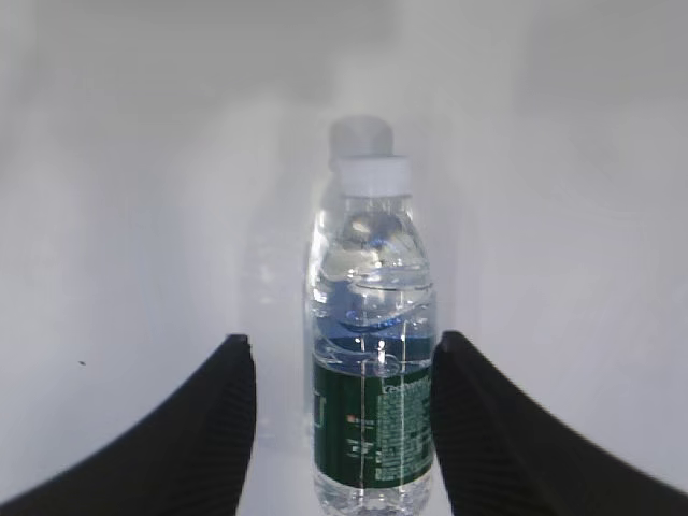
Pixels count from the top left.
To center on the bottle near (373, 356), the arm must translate right.
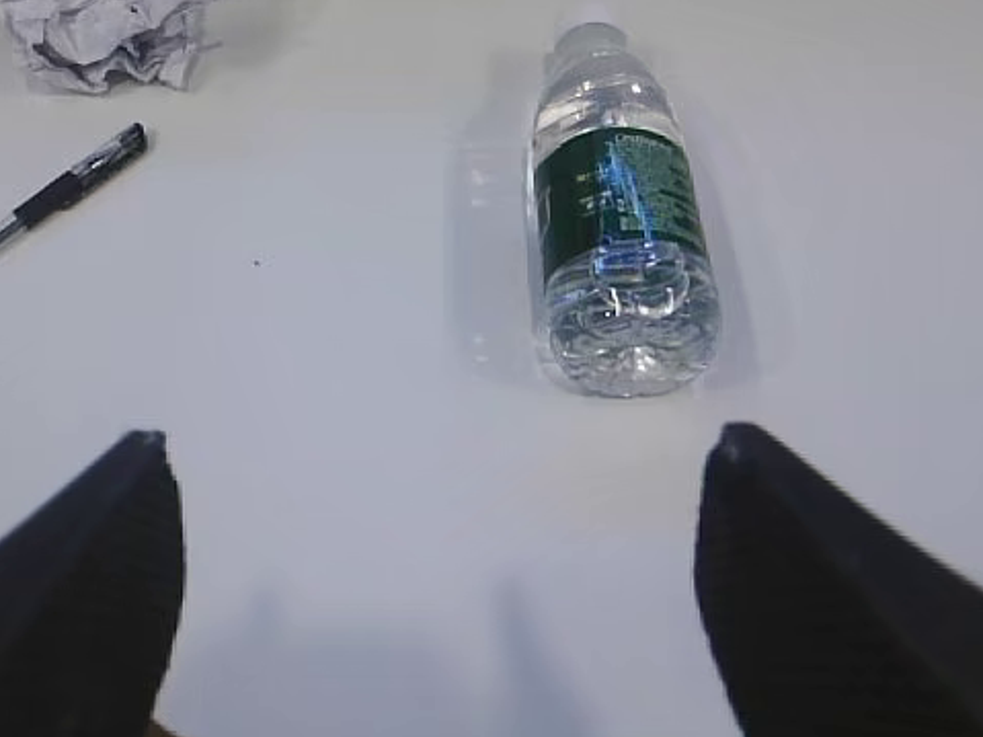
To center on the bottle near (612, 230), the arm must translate right.
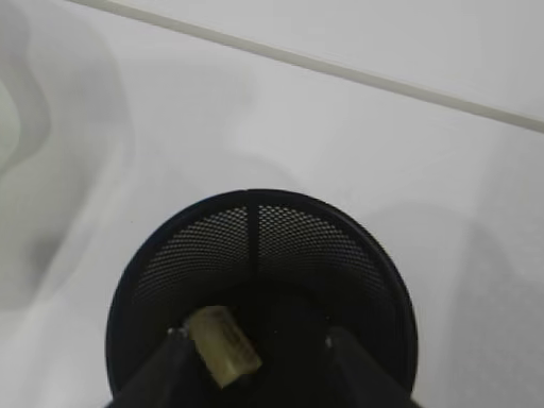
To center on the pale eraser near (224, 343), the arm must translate left.
